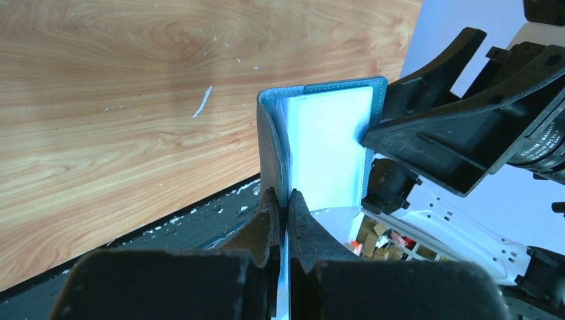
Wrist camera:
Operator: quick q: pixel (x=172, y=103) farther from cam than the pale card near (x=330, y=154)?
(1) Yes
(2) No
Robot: (1) Yes
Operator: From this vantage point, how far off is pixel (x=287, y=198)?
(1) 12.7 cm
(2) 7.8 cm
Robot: (1) 12.7 cm
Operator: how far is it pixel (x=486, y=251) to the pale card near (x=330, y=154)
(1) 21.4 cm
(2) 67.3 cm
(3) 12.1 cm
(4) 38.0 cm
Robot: (4) 38.0 cm
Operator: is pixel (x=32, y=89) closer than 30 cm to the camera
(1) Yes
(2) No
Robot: (1) Yes
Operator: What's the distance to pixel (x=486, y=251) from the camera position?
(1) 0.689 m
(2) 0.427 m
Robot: (2) 0.427 m
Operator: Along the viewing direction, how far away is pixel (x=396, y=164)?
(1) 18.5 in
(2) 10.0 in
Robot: (1) 18.5 in
